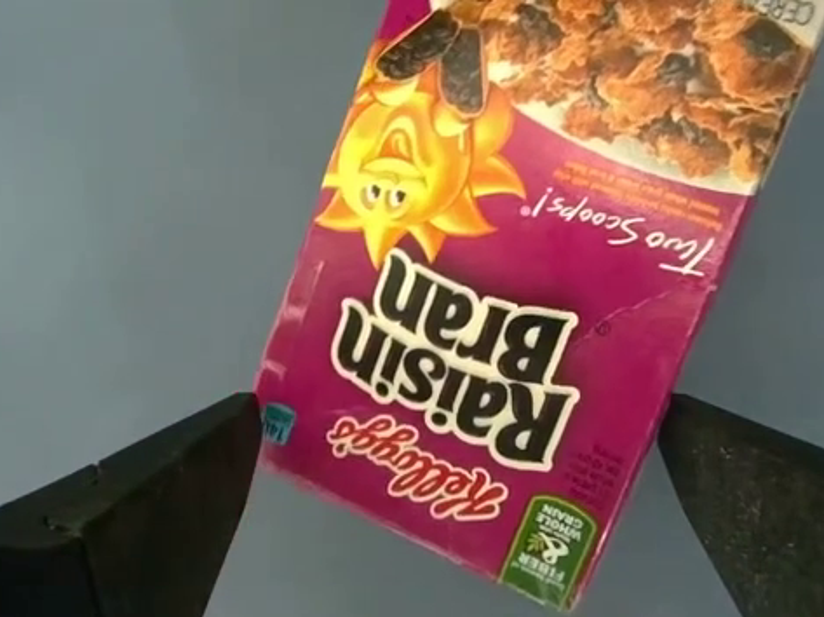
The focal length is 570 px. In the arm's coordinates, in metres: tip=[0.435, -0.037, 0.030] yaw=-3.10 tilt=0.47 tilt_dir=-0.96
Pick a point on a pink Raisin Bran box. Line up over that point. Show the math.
Pink Raisin Bran box: at (563, 131)
Spot straight below the gripper: (462, 418)
Offset right in the picture: about 0.020 m
Offset up in the picture: about 0.052 m
Picture right, in the arm's axes = (cos(yaw), sin(yaw)) = (cos(-3.10), sin(-3.10)) = (-0.999, -0.042)
Picture up, in the arm's axes = (-sin(yaw), cos(yaw)) = (0.042, -0.999)
Move = offset right * picture right + offset up * picture up = 0.020 * (-0.999, -0.042) + 0.052 * (0.042, -0.999) = (-0.018, -0.053) m
New position = tip + move = (0.435, -0.037) + (-0.018, -0.053) = (0.417, -0.090) m
Length of the move = sqrt((-0.018)^2 + (-0.053)^2) = 0.056 m
Lined up before moving (within 0.02 m)? 0.056 >= 0.02, so no
